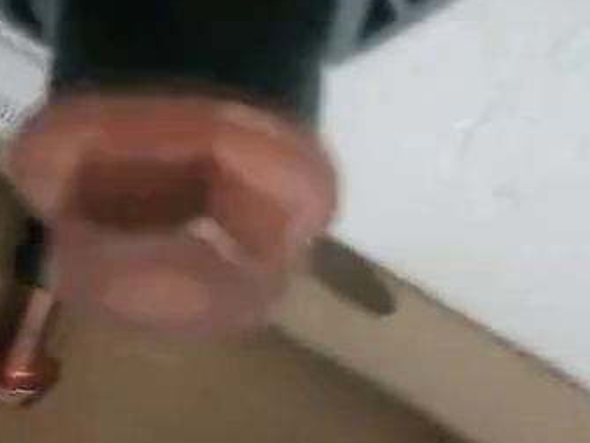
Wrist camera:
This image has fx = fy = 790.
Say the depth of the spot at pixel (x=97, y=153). 0.050 m
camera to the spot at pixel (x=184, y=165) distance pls 0.050 m
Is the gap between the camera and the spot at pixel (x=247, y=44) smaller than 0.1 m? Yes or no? yes
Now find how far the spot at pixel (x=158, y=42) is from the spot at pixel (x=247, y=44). 0.005 m
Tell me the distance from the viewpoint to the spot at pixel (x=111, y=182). 0.050 m
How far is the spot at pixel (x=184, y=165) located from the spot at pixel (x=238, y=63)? 0.007 m
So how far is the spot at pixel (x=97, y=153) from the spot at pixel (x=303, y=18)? 0.016 m
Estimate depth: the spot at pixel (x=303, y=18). 0.054 m
